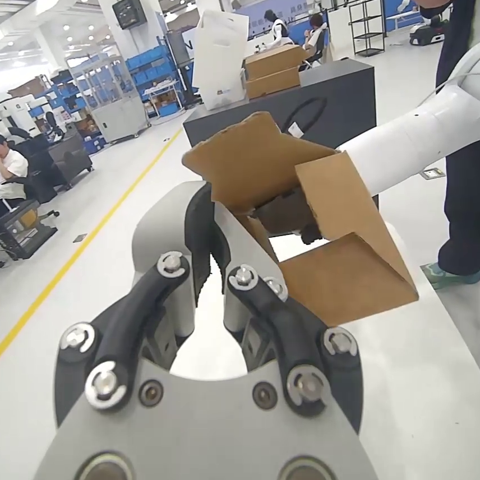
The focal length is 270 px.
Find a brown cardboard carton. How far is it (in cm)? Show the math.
Position in the image: (287, 79)
Endpoints: (246, 90), (299, 75)
Apparent span = √((299 - 246)² + (90 - 75)²) = 55 px
True span ≈ 20.8 cm
Distance from the camera = focal length · true span / apparent span = 270 · 20.8 / 55 = 102.1 cm
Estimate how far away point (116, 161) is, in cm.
457.8
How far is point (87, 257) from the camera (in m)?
2.208
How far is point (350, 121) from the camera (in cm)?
101.7
